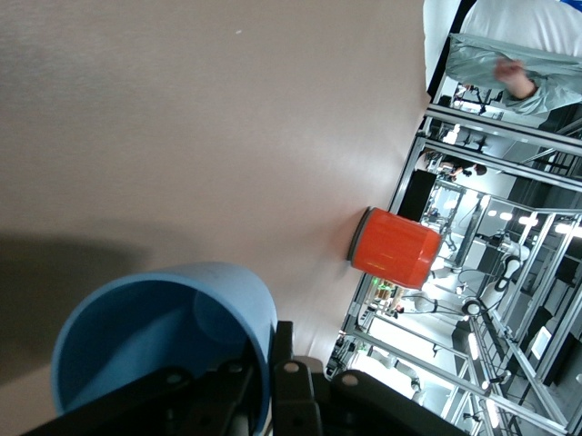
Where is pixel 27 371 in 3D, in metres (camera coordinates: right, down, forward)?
(-0.131, 0.074, 0.173)

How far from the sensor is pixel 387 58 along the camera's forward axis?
1.925 feet

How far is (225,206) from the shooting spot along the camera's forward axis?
0.940 feet

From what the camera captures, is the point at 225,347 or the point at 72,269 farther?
the point at 225,347

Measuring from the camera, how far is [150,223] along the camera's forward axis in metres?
0.215

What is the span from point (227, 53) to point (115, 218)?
4.86 inches

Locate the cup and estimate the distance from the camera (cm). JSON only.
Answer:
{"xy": [165, 331], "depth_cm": 19.3}

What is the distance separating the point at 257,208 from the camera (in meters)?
0.343

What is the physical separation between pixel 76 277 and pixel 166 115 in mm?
98

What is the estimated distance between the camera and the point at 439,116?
4.231ft

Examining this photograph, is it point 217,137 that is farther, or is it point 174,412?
point 217,137

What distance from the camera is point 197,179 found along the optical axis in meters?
0.241

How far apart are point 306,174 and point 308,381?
33.8 cm

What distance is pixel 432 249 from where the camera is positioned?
868 millimetres

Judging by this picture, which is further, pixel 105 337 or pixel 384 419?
pixel 105 337

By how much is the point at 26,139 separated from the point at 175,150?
8.3cm

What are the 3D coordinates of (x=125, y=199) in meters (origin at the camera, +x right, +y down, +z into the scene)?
(-0.091, -0.012, 0.189)

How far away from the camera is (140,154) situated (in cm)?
18.8
